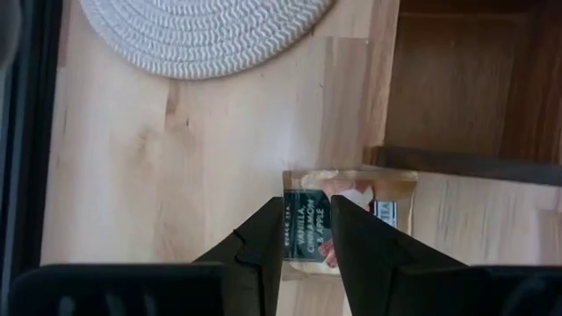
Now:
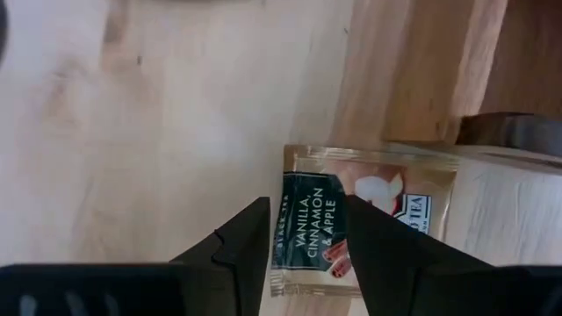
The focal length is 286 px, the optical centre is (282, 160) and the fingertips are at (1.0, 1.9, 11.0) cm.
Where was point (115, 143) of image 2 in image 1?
[175, 178]
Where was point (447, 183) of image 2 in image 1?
[409, 190]
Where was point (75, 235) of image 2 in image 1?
[154, 239]
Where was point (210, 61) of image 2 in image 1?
[231, 118]
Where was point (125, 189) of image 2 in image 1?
[182, 207]
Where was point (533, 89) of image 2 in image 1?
[467, 112]
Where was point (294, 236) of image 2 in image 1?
[296, 236]
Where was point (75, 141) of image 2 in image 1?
[151, 179]
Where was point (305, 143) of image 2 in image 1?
[298, 168]
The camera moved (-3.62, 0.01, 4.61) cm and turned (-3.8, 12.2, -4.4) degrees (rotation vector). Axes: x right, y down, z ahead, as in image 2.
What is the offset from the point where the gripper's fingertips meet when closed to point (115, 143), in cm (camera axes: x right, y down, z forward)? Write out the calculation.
In image 1: (175, 178)
Lens distortion: small, but the parallax is too slight for a reliable depth
Estimated depth ~ 12.3 cm
Right of the camera = (x - centre x) * depth / focal length = (115 - 282) * 12.3 / 286 = -7.2 cm
Down from the camera = (y - centre y) * depth / focal length = (143 - 160) * 12.3 / 286 = -0.7 cm
Offset = (right, down, depth) - fingertips = (-7.2, -0.7, 12.3) - (1.0, 1.9, 11.0) = (-8.2, -2.6, 1.3) cm
Between the fingers? no
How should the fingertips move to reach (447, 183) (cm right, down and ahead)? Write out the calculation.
In image 1: (409, 190)
Lens distortion: small
With the camera's turn undone = (409, 190) rotated by (3.8, -12.2, 4.4) degrees = (339, 176)
Disparity in x = 339 - 447 = -108 px
Pixels from centre = 339 - 282 = 57 px
Depth = (focal length * move right - pixels from centre * move ahead) / disparity = (286 * (-3.62) - 57 * 4.61) / (-108) = (-1035.32 - 262.77) / (-108) = -1298.09 / (-108) = 12.0 cm
Right of the camera = (x - centre x) * depth / focal length = (447 - 282) * 12.0 / 286 = 6.9 cm
Down from the camera = (y - centre y) * depth / focal length = (183 - 160) * 12.0 / 286 = 1.0 cm
Offset = (right, down, depth) - fingertips = (6.9, 1.0, 12.0) - (1.0, 1.9, 11.0) = (5.9, -0.9, 1.0) cm
Between the fingers? no
